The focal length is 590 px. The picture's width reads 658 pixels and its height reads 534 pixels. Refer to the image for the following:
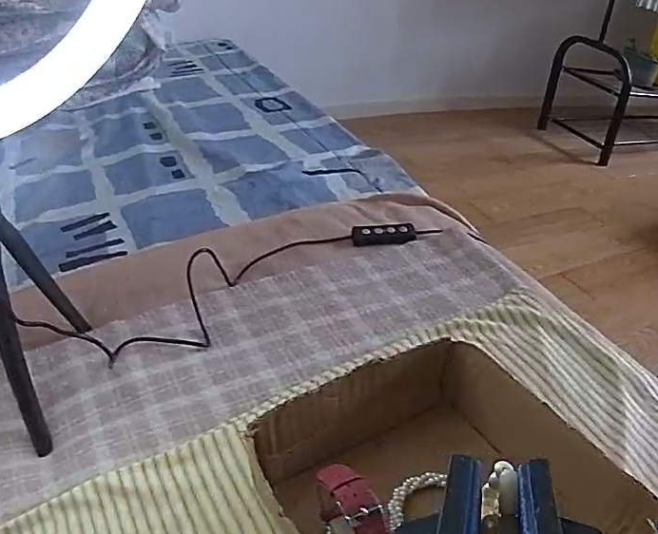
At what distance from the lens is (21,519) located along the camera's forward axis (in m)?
0.33

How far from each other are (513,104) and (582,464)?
6.699 feet

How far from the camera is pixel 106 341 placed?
1.570 ft

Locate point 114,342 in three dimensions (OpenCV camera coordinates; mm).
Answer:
(-187, 59, 478)

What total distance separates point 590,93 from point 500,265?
6.297ft

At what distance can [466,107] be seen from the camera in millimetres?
2059

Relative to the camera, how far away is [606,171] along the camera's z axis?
1694 mm

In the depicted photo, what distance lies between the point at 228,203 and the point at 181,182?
0.333 feet

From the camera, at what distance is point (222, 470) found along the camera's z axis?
1.223 ft

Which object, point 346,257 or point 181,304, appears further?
point 346,257

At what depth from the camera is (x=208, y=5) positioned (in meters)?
1.49

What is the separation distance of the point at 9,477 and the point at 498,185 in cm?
141.2

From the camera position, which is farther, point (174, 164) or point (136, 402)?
point (174, 164)

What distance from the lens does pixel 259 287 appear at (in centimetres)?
54.6

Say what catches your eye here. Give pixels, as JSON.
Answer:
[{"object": "pearl necklace", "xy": [497, 487]}]

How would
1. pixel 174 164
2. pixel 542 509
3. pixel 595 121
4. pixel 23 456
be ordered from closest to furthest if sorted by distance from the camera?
pixel 542 509
pixel 23 456
pixel 174 164
pixel 595 121

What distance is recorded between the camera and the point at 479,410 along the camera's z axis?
15.18 inches

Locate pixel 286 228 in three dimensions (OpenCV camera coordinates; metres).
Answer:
(-0.047, -0.042, 0.635)
